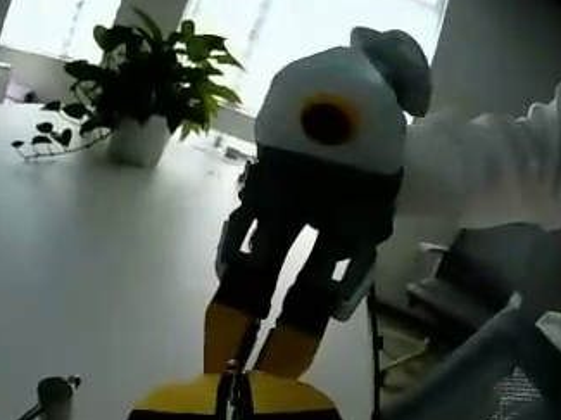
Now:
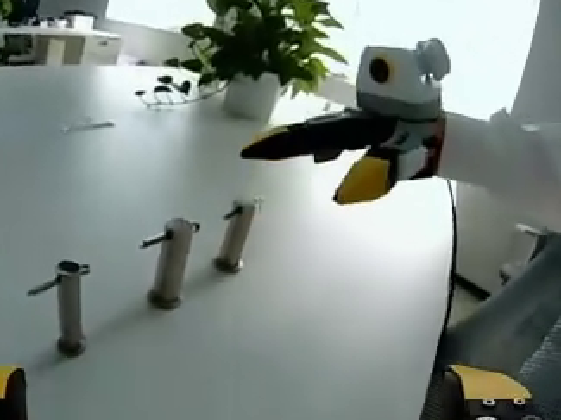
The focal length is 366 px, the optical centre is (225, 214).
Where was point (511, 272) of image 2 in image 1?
[419, 292]
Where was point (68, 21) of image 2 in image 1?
out of view
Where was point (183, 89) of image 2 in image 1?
[64, 138]
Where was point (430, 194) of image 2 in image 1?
hidden
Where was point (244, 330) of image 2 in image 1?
out of view
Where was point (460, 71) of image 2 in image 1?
hidden
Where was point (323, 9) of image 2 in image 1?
[219, 44]
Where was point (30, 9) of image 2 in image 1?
out of view
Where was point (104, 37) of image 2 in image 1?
out of view
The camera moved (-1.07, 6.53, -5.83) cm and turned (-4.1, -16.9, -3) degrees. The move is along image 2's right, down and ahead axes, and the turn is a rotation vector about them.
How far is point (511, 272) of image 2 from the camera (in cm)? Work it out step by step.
In image 1: (419, 292)
Lens distortion: too large to triangulate
Depth by eye ≈ 129.4 cm
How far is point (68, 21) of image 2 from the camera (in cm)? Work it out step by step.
In image 1: out of view, so can't triangulate
Depth by eye ≈ 323.4 cm
